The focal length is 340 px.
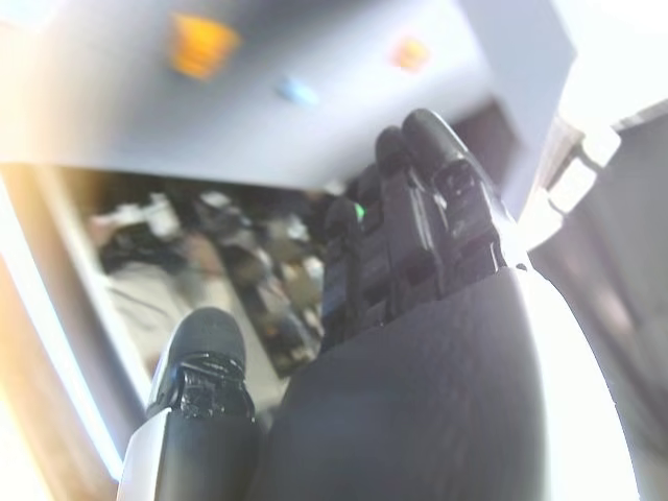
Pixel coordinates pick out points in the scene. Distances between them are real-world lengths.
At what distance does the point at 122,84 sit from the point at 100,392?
40.0cm

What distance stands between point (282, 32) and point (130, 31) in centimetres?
11.0

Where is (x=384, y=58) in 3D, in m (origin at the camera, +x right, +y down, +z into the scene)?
(0.031, -0.231, 0.381)

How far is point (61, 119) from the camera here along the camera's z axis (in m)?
0.257

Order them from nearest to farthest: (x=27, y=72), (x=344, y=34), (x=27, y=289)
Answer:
(x=27, y=72) → (x=344, y=34) → (x=27, y=289)

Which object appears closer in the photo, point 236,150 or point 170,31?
point 170,31

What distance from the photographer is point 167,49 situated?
0.787ft

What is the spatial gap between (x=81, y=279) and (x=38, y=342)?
10.9 centimetres

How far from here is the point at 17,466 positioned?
357 millimetres

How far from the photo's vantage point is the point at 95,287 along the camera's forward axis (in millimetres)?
505

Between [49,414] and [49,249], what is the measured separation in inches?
8.69

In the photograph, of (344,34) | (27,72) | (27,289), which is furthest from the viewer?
(27,289)

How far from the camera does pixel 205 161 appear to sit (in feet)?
1.404

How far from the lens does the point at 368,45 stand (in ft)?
1.123

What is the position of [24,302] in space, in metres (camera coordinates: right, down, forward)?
(-0.413, 0.044, 0.417)

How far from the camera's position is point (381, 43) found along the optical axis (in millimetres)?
349

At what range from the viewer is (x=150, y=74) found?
25.5 cm

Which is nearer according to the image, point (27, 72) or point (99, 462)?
point (27, 72)

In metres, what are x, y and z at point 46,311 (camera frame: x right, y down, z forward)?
(-0.398, 0.058, 0.432)

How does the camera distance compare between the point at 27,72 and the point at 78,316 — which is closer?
the point at 27,72

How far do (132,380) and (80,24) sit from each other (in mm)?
457

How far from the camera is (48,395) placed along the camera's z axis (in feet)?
1.314

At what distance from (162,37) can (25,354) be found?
1.331ft
